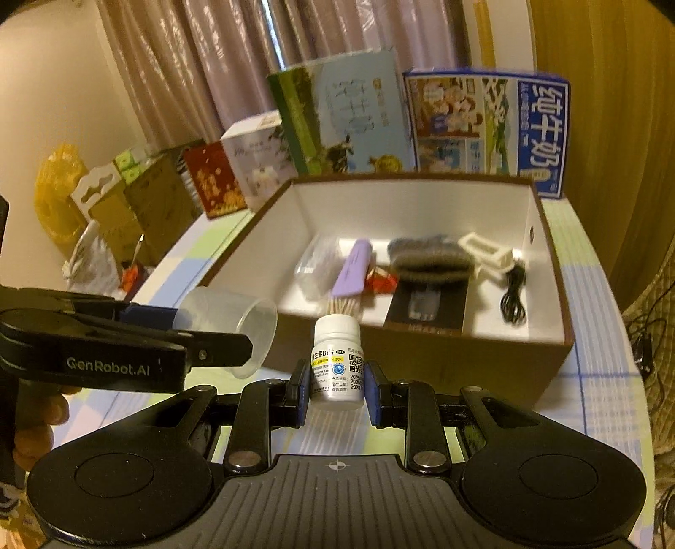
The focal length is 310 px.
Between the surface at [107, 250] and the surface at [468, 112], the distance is 127.9 cm.
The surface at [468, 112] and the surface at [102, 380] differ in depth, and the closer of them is the surface at [102, 380].
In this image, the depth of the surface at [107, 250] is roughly 100.7 cm.
